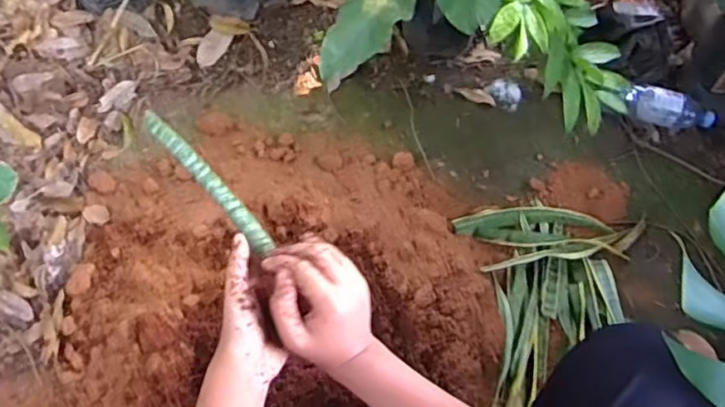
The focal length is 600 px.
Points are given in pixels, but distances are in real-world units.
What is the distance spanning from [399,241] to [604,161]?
480 millimetres

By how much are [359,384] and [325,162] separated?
64.8 centimetres

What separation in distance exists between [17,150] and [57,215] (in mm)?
168

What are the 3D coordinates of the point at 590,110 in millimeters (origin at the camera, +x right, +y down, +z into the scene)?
(396, -163, 1048)

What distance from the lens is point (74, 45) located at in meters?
1.242

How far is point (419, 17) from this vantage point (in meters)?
1.251

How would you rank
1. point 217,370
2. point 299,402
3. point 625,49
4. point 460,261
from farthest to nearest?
point 625,49
point 460,261
point 299,402
point 217,370

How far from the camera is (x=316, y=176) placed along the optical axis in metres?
1.079

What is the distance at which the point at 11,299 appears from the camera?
972mm

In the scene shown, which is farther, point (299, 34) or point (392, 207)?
point (299, 34)

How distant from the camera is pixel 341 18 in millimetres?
990

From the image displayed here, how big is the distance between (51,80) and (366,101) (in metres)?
0.635

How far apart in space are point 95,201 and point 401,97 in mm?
623

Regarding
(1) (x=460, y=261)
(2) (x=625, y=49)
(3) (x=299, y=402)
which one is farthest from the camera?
(2) (x=625, y=49)

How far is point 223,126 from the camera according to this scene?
116.5 centimetres

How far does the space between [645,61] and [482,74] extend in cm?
31.5

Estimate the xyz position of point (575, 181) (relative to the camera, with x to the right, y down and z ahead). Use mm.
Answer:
(408, -42, 1151)

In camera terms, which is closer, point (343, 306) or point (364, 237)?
point (343, 306)

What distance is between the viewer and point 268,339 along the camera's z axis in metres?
0.518

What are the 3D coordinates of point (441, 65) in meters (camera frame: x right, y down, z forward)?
(0.168, -0.295, 1.276)

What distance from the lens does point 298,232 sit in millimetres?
956

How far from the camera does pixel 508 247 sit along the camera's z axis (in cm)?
105.3
